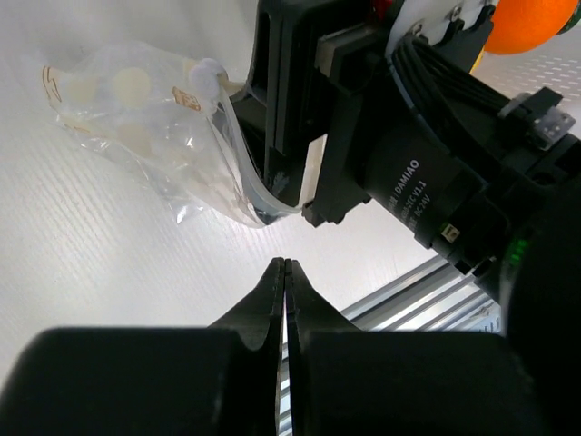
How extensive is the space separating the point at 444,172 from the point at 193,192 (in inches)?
7.61

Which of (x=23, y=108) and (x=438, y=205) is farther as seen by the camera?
(x=23, y=108)

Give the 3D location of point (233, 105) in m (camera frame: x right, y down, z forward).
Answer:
(-0.027, -0.054, 0.166)

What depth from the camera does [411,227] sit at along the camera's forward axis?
0.432ft

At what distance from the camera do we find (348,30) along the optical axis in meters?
0.103

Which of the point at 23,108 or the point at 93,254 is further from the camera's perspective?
the point at 93,254

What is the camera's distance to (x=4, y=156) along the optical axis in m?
0.220

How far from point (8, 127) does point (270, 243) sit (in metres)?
0.200

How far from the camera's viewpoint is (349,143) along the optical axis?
12.2 centimetres

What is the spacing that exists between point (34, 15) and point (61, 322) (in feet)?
0.674

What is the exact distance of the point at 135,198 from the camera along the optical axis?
25.8 centimetres

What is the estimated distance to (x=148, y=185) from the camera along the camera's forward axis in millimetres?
258

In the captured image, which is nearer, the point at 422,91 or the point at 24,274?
the point at 422,91

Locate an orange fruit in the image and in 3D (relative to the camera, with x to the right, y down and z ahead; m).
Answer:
(528, 22), at (0.176, -0.148, 0.261)

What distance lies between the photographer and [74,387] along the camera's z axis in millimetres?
30

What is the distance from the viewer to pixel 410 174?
4.83 inches

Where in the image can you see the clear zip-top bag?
(145, 118)

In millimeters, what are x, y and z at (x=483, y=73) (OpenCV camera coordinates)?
(179, -139, 328)
